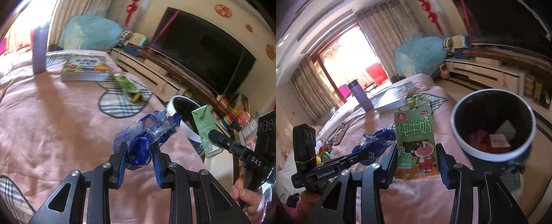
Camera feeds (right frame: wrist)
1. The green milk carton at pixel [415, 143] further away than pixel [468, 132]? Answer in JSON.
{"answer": false}
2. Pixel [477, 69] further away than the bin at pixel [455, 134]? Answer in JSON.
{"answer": true}
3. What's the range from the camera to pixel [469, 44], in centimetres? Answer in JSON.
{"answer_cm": 88.1}
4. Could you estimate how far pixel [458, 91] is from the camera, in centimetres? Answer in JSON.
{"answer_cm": 114.2}
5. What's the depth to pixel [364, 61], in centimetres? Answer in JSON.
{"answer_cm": 226.9}
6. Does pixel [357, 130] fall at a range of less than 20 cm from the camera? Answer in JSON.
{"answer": false}
